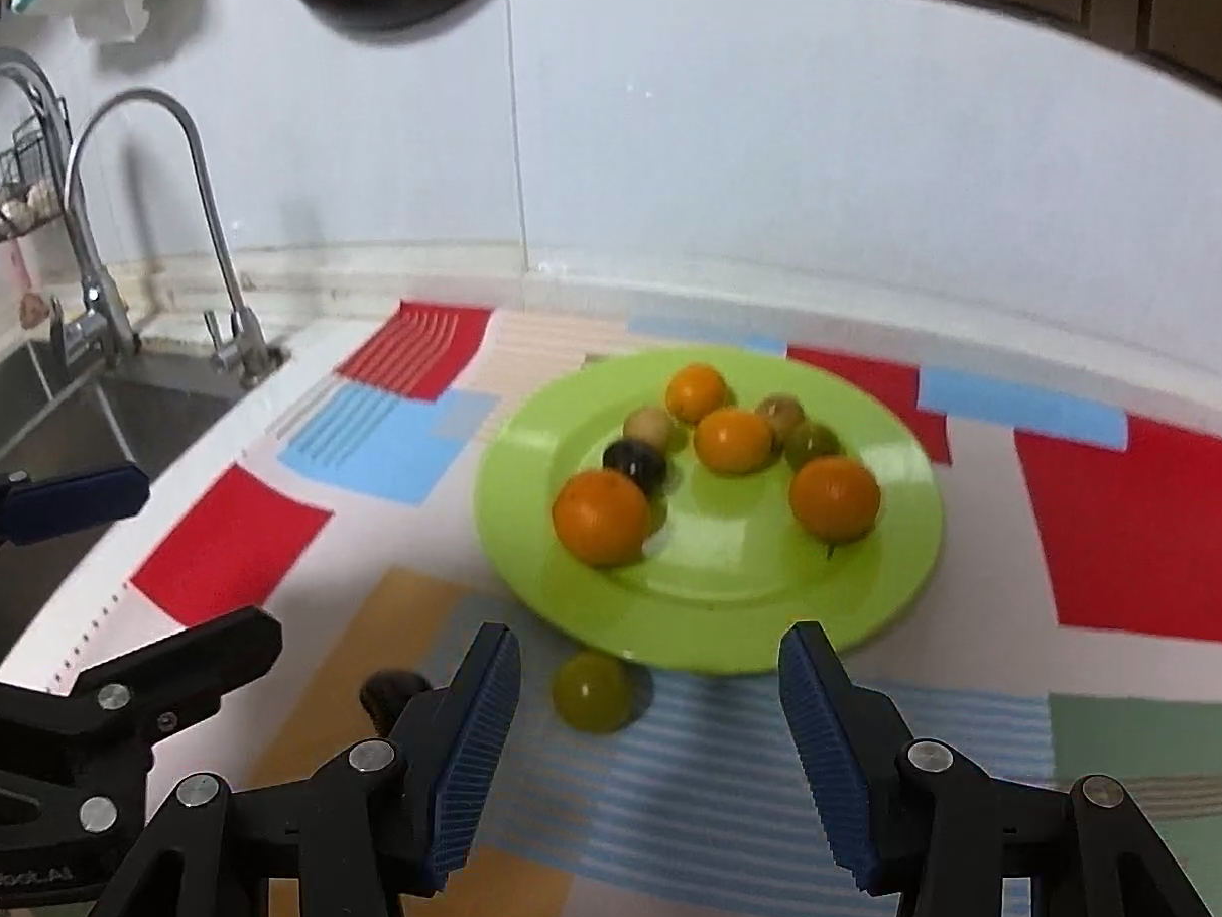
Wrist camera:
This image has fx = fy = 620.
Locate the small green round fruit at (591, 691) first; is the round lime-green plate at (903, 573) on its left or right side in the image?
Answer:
Right
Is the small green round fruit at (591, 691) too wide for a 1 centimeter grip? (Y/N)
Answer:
Y
